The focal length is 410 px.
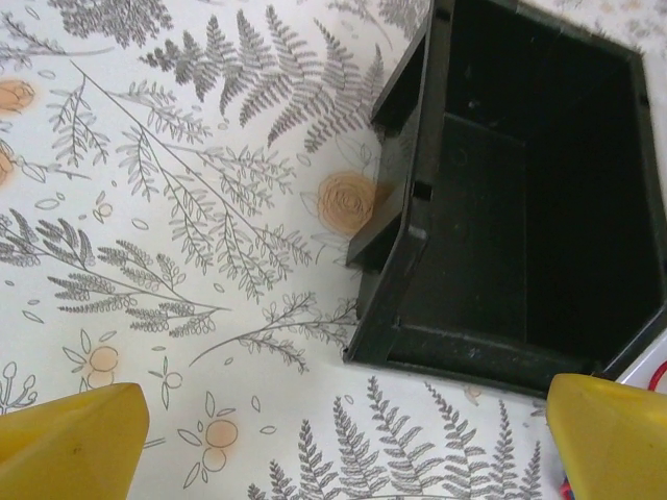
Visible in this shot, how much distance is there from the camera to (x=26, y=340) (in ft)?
0.530

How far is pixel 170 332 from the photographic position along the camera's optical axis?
0.582 ft

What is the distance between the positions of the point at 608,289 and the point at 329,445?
144 mm

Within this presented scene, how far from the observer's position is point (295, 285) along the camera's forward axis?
0.656 ft

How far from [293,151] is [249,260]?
6.8 centimetres

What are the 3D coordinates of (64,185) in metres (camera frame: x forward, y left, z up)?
(0.185, 0.126, 0.030)

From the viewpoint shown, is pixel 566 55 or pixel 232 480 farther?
pixel 566 55

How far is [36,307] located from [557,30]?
0.272 meters

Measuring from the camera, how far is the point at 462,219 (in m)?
0.237

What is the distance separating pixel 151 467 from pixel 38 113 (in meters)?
0.170

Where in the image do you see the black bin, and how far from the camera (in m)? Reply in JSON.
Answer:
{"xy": [521, 188], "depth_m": 0.259}

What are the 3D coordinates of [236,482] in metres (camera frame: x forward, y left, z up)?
(0.166, 0.042, -0.096)

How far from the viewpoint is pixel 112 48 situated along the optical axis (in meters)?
0.214

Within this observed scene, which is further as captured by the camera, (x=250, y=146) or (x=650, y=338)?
(x=250, y=146)

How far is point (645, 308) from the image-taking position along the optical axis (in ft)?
0.535

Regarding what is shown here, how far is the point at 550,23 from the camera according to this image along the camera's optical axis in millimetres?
199

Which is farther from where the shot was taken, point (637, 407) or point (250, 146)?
point (250, 146)

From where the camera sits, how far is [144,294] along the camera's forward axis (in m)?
0.179
